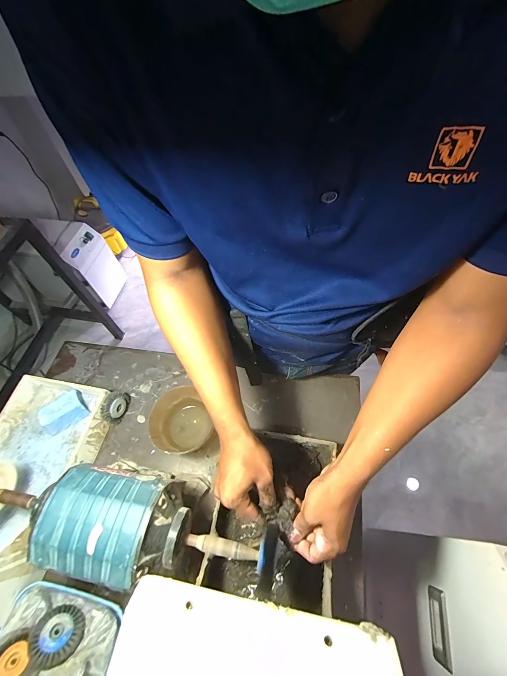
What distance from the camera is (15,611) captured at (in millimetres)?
422

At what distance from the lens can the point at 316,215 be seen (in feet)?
0.837

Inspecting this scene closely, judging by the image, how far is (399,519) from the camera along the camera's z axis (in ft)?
3.452

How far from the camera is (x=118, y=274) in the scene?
172.1 cm

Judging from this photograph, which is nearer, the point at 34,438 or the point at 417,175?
the point at 417,175

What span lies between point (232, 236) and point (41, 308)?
1.568 m

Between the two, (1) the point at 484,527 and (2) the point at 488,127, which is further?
(1) the point at 484,527

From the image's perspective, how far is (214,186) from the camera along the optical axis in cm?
24.8

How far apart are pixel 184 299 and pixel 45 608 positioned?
19.38 inches

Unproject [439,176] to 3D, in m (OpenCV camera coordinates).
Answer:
(0.131, -0.114, 0.208)

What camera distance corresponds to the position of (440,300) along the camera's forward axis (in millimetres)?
333

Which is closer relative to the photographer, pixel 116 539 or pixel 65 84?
pixel 65 84

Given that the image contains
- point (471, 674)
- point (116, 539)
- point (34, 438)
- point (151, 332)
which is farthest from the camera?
point (151, 332)

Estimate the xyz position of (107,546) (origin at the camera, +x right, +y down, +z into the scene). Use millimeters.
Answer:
(-174, 249, 355)

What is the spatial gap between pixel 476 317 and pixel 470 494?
1185 mm

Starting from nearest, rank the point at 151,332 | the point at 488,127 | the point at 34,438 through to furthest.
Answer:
the point at 488,127 < the point at 34,438 < the point at 151,332

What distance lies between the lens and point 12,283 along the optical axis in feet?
4.411

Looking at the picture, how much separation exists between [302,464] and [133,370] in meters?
0.418

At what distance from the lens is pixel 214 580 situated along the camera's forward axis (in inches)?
18.39

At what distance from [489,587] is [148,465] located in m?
0.580

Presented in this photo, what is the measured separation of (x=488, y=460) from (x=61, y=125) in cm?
159.4

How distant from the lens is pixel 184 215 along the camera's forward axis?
28.8 centimetres

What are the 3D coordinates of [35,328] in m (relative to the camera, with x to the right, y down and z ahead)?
(-1.083, -0.048, 1.472)
